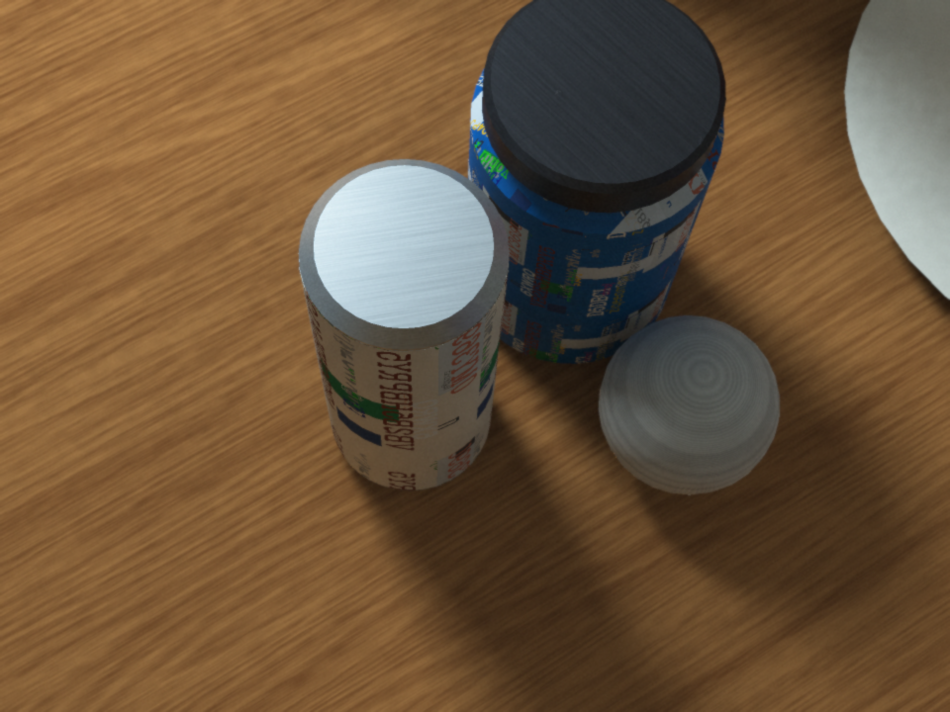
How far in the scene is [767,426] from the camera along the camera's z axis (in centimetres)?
44.6

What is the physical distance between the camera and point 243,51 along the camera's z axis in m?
0.539

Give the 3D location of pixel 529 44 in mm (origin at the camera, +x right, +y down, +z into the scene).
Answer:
(15, -85, 396)

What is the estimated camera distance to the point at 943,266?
499 millimetres

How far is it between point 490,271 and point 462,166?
169 millimetres

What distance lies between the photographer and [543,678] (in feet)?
1.505

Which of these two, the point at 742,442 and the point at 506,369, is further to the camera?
the point at 506,369

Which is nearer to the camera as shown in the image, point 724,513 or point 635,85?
point 635,85

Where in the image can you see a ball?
(689,404)

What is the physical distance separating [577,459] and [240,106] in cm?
17.9

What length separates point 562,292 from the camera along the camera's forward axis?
1.434 feet

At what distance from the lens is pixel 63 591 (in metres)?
0.464

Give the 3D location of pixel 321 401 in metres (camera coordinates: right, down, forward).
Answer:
(-0.052, 0.015, 0.490)

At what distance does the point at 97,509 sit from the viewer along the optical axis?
47.4 centimetres

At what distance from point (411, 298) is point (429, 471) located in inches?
4.37

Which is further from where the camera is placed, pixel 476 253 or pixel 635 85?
pixel 635 85

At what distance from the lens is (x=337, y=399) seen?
1.371 ft

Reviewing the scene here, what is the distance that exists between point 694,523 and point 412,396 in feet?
0.436
